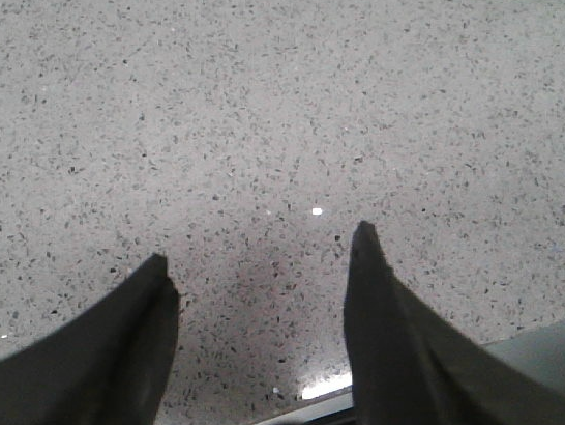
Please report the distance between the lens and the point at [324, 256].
23.6 cm
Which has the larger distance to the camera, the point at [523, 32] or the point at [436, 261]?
the point at [523, 32]
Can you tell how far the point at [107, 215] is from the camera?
23.3 cm
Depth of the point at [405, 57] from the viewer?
27.1 cm
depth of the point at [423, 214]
24.6 cm
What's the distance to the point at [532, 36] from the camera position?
28.1 cm
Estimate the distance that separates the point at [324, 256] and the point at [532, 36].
17.3 cm
